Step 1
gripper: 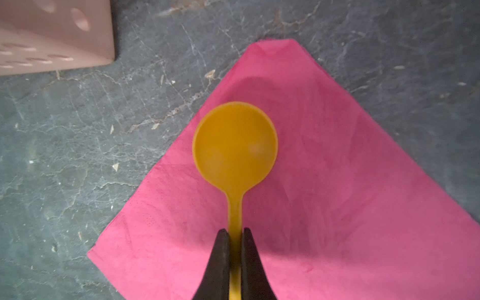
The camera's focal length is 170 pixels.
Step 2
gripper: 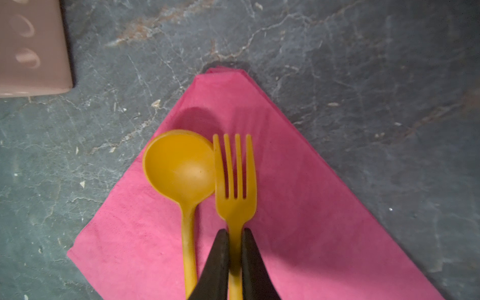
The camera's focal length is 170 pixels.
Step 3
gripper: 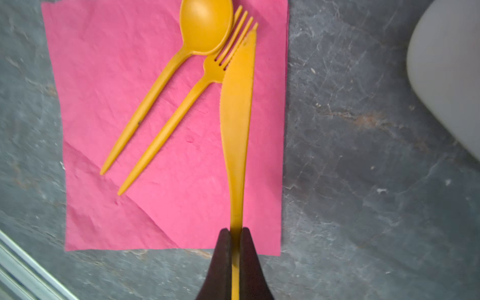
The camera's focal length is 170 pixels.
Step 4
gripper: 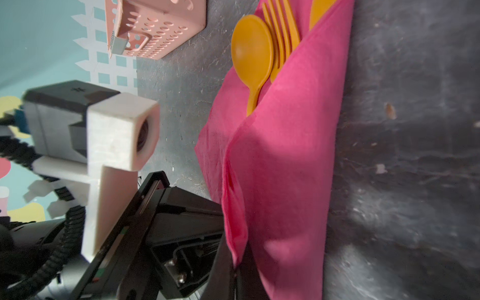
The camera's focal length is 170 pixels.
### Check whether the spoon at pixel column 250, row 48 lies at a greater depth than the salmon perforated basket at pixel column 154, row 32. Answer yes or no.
no

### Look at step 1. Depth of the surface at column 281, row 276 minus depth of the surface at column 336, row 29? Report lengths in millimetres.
approx. 23 mm

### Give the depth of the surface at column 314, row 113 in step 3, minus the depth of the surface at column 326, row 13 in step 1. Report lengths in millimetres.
49 mm

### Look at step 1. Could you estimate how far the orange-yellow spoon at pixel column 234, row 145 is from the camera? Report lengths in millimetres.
approx. 82 mm

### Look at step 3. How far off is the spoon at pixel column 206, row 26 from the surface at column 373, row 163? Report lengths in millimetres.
approx. 160 mm

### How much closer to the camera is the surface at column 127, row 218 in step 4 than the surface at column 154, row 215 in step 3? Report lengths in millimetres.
48 mm

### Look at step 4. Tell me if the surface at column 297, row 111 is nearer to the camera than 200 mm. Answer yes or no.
yes

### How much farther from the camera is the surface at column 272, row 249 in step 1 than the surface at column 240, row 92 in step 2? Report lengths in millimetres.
23 mm

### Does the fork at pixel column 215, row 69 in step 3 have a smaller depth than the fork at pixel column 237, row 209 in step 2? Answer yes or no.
no

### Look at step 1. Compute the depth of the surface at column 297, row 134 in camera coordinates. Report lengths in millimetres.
approx. 94 mm

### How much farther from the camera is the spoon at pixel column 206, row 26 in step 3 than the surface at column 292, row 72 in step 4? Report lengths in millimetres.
34 mm

